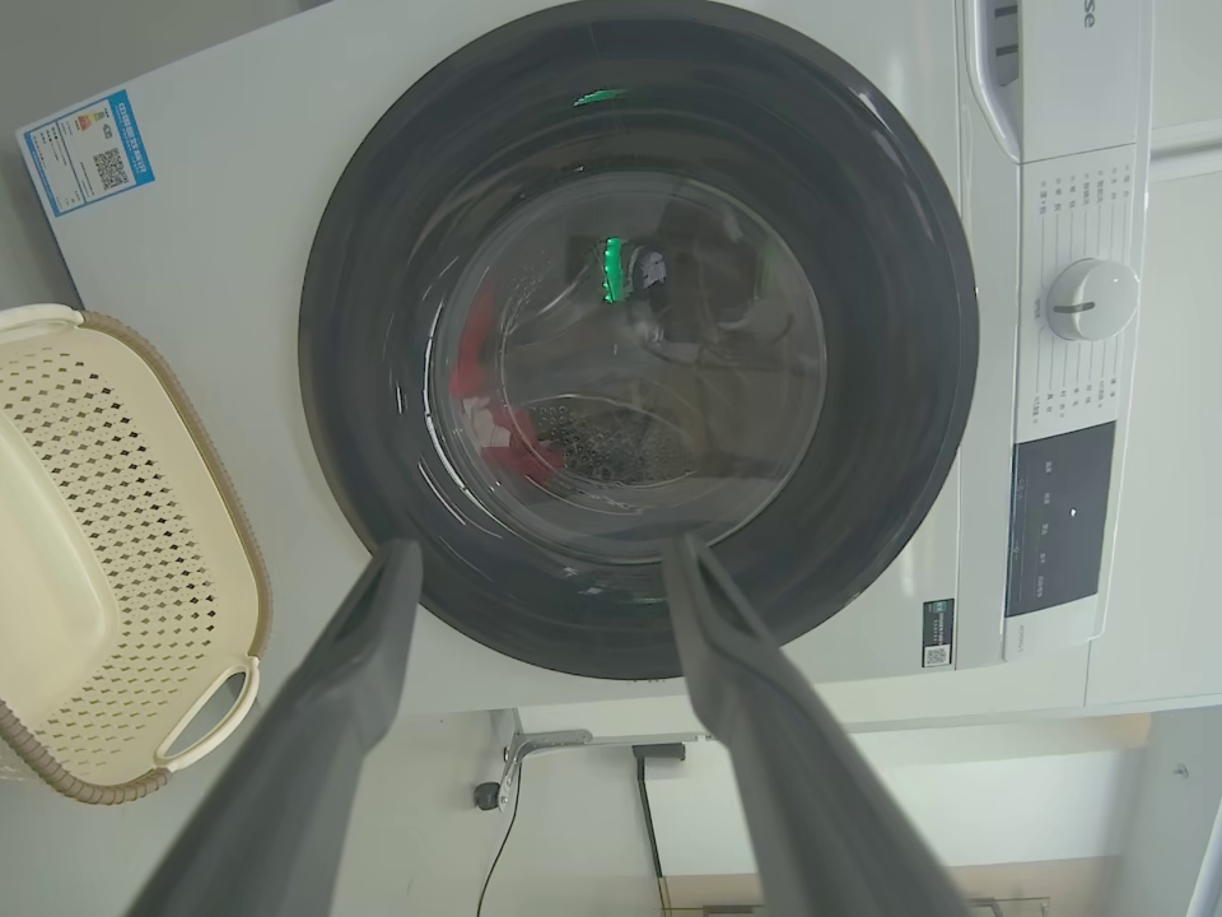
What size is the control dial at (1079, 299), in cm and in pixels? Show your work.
True span ≈ 5.3 cm
Endpoints: (1049, 299), (1137, 299)
Apparent span = 1137 - 1049 = 88 px
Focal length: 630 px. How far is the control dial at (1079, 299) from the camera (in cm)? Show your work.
Depth = focal length × true span / apparent span = 630 × 5.3 / 88 = 37.9 cm
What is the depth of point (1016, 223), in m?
0.366
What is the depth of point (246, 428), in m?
0.493
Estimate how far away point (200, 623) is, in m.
0.448
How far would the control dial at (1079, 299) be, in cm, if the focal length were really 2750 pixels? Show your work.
Depth = focal length × true span / apparent span = 2750 × 5.3 / 88 = 165.6 cm
